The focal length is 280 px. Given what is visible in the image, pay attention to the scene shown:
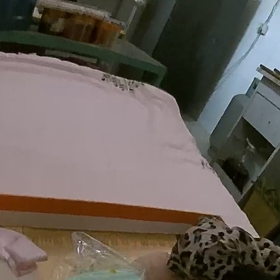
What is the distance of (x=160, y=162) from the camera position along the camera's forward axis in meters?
0.386

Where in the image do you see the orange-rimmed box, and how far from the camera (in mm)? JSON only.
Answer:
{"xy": [34, 203], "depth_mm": 183}

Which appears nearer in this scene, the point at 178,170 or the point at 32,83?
the point at 178,170

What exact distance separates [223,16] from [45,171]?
2214mm

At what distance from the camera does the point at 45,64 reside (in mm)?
505

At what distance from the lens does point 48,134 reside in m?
0.327

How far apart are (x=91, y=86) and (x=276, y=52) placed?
1.927 meters

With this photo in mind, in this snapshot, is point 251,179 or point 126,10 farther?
point 126,10

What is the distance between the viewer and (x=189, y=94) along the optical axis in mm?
2384

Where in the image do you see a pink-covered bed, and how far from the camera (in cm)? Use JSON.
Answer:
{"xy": [38, 142], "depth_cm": 30.7}

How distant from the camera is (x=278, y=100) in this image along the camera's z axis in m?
1.302

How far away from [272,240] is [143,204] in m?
1.189

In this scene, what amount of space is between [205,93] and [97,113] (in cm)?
215.8

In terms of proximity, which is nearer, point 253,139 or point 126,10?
point 253,139

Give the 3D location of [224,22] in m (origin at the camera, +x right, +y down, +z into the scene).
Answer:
(0.701, -1.003, 2.078)

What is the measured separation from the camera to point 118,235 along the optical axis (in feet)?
0.736

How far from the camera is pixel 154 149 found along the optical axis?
1.353 feet

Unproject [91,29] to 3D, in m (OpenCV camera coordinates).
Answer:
(-0.162, -0.424, 0.974)

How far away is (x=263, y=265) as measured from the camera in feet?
0.428
